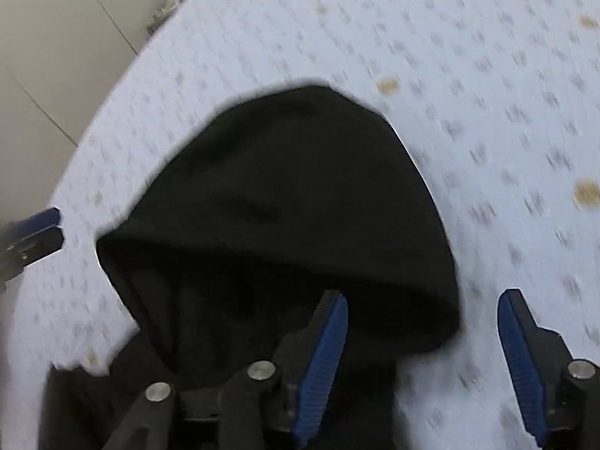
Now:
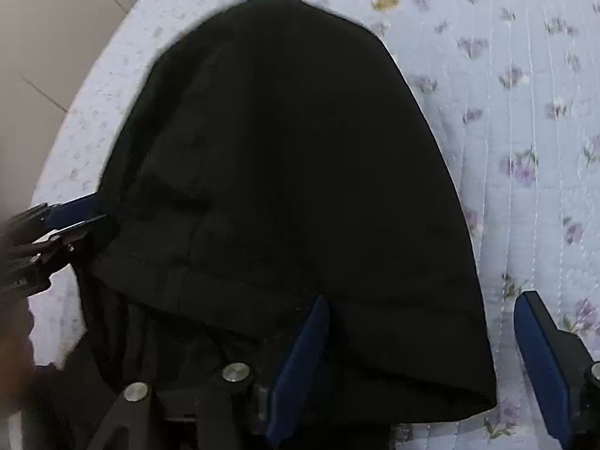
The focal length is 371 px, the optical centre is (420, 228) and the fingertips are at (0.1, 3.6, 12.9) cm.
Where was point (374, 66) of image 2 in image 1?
[385, 140]
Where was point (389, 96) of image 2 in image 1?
[397, 165]
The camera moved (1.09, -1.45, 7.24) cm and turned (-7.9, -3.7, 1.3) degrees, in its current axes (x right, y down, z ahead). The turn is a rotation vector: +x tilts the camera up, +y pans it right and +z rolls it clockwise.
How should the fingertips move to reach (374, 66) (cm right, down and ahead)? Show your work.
Same point in image 1: (385, 140)
Lens distortion: too large to triangulate
Estimated depth ≈ 14.5 cm
Right of the camera ≈ -2.0 cm
Down from the camera ≈ -6.9 cm
From the fingertips = (right, down, depth) - fingertips = (-2.0, -6.9, 14.5) - (0.1, 3.6, 12.9) = (-2.1, -10.5, 1.6) cm
Between the fingers? no
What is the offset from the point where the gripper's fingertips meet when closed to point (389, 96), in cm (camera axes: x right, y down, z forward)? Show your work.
Same point in image 1: (397, 165)
Lens distortion: small
Corrected for the turn = (397, 165) rotated by (7.9, 3.7, -1.3) degrees = (419, 111)
Disparity in x = 419 - 389 = 30 px
Pixels from centre = 419 - 420 = -1 px
Depth = (focal length × move right - pixels from centre × move ahead) / disparity = (371 × 1.09 - (-1) × 7.24) / 30 = (404.39 - (-7.24)) / 30 = 411.63 / 30 = 13.7 cm
Right of the camera ≈ -1.2 cm
Down from the camera ≈ -5.1 cm
From the fingertips = (right, down, depth) - fingertips = (-1.2, -5.1, 13.7) - (0.1, 3.6, 12.9) = (-1.3, -8.7, 0.8) cm
Between the fingers? no
